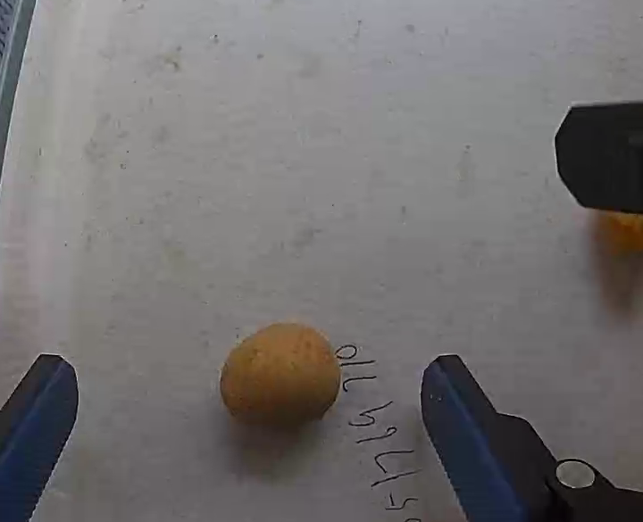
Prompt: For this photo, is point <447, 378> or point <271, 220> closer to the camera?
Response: point <447, 378>

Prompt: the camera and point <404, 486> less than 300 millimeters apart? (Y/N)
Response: Y

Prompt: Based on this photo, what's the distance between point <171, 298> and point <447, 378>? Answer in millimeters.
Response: 70

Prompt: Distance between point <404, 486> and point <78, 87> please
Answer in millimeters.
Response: 137

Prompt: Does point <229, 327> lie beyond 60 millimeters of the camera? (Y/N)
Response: Y

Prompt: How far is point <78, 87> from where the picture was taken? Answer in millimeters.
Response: 135

